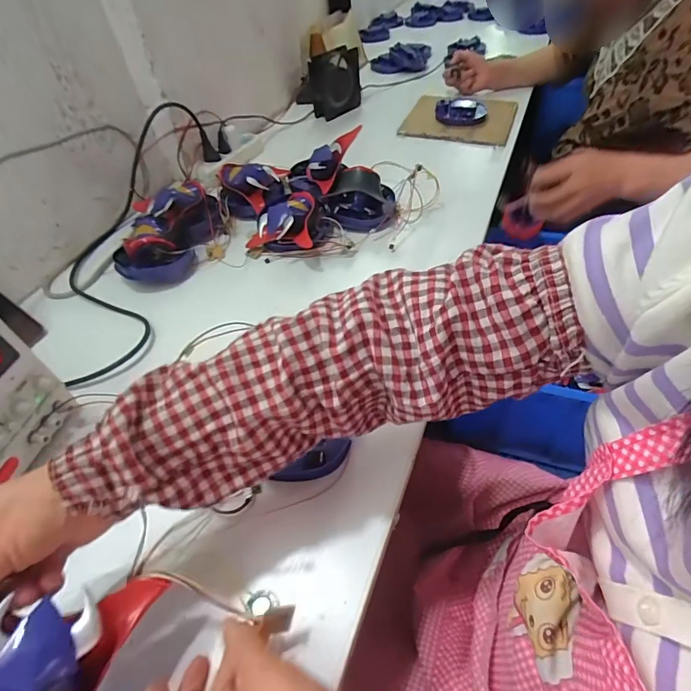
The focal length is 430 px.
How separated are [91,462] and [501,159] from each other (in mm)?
969

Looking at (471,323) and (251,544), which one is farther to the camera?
(251,544)

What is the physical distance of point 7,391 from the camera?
408mm

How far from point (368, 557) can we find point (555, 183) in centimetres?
53.0

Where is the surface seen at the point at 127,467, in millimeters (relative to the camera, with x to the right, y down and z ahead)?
(-134, 76, 268)

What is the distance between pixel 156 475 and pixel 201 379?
0.226 ft

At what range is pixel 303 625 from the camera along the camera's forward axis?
33.5 cm

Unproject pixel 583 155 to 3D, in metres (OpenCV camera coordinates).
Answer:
(0.320, -0.254, 0.566)

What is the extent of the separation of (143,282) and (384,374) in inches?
18.25

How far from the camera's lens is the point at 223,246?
0.681 metres

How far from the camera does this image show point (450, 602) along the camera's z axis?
506 millimetres

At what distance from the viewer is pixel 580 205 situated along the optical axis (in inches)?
23.11

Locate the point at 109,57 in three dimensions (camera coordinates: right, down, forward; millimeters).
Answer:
(-350, -430, 658)

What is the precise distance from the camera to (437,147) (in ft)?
2.924

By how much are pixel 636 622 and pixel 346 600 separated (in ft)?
0.681

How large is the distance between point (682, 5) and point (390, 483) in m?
0.843

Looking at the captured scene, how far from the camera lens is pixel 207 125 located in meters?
0.789

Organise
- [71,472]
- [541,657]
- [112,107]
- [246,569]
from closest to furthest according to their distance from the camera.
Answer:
[71,472], [541,657], [246,569], [112,107]

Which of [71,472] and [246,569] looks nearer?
[71,472]

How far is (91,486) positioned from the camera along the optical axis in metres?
0.266

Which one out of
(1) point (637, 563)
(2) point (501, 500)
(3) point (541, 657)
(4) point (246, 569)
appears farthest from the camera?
(2) point (501, 500)

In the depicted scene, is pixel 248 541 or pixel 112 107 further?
pixel 112 107

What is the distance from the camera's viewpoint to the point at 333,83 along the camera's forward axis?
3.064 ft
